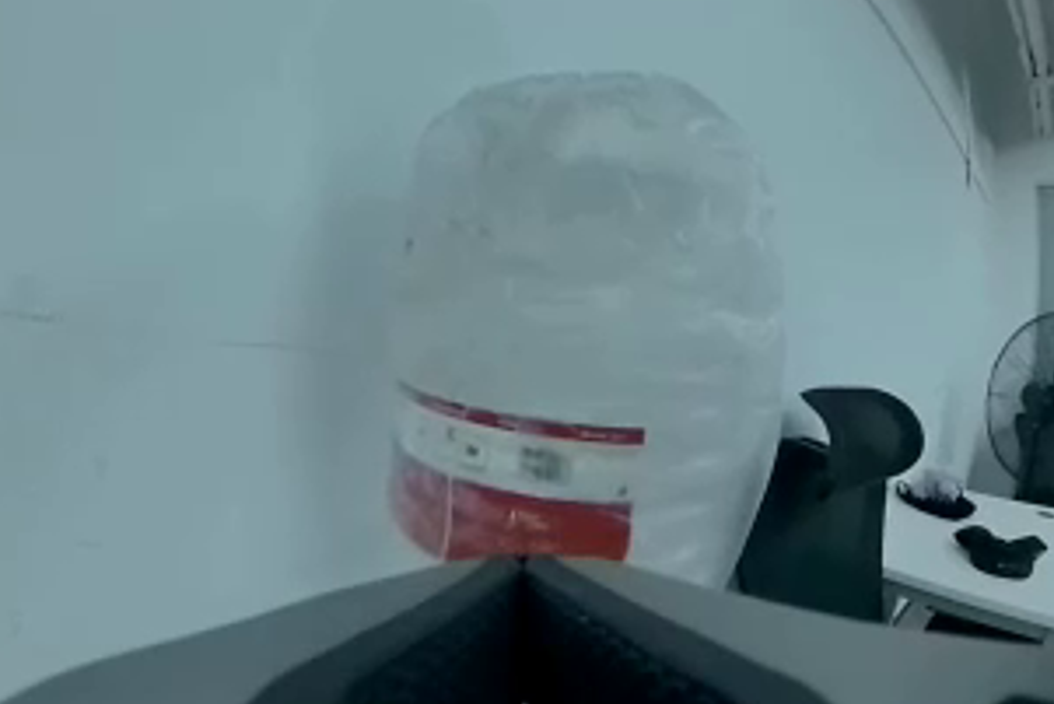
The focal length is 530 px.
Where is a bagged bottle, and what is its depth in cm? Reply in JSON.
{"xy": [590, 274], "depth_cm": 24.8}
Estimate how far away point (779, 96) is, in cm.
80.7
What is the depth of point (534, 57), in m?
0.505
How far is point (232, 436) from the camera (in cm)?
35.8
